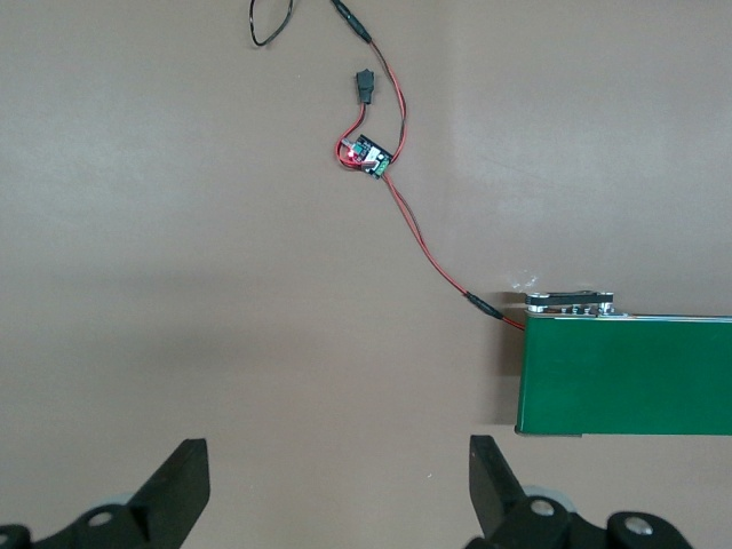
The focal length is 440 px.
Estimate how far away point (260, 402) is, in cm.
60.8
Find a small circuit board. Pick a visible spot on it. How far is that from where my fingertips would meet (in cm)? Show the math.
Where the fingertips would meet: at (341, 447), depth ≈ 16.4 cm
Small circuit board: at (374, 159), depth ≈ 55.3 cm
Forward = object depth - fingertip depth = 55.3 - 16.4 = 38.9 cm
Right of the fingertips ≈ 1.7 cm
Down from the fingertips ≈ -21.2 cm
Straight-line distance = √(forward² + right² + down²) = √(38.9² + 1.7² + (-21.2)²) = 44.3 cm
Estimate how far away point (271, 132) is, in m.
0.554
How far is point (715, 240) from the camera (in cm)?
59.2
